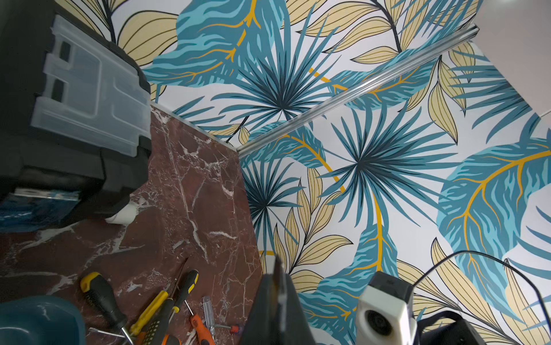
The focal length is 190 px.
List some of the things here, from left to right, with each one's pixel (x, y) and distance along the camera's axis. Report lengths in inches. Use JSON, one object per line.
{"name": "black and yellow screwdriver", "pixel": [97, 291], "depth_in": 10.8}
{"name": "yellow screwdriver", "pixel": [144, 318], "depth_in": 12.6}
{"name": "black and yellow screwdriver", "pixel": [156, 332], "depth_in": 11.9}
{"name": "clear handle screwdriver", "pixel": [207, 302], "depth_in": 17.6}
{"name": "red handle screwdriver", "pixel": [237, 329], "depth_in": 19.2}
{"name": "white camera", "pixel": [384, 315], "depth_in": 5.6}

